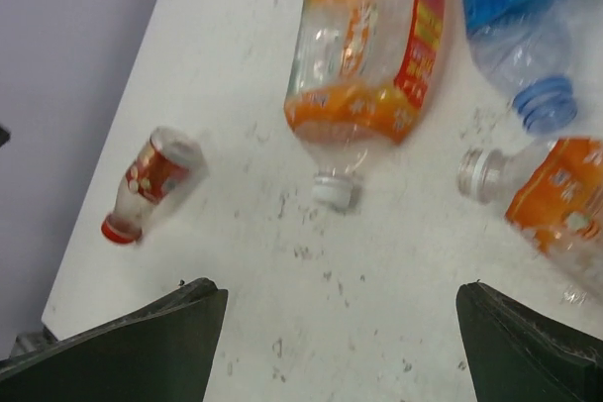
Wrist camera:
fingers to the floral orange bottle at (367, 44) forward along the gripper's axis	22.1cm
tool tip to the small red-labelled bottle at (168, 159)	35.7cm
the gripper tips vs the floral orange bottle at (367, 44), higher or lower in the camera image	lower
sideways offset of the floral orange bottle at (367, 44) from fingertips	right: 1.7cm
